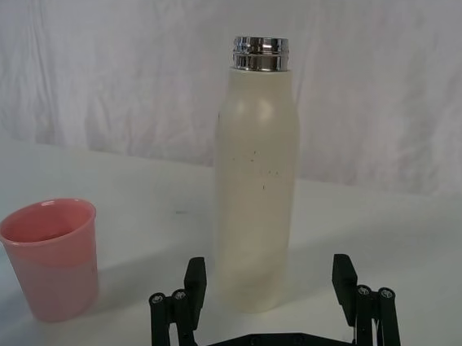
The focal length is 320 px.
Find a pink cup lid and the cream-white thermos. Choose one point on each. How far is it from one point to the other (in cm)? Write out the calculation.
Pink cup lid: at (50, 256), depth ≈ 23.3 cm
Cream-white thermos: at (256, 181), depth ≈ 22.4 cm
Difference in the image plane ≈ 16.1 cm
Depth difference = 23.3 - 22.4 = 0.9 cm
Straight-line distance = √(difference in the image plane² + depth difference²) = √(16.1² + 0.9²) = 16.1 cm
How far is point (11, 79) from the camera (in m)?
0.688
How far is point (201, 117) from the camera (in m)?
0.616
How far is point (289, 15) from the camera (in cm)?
52.4
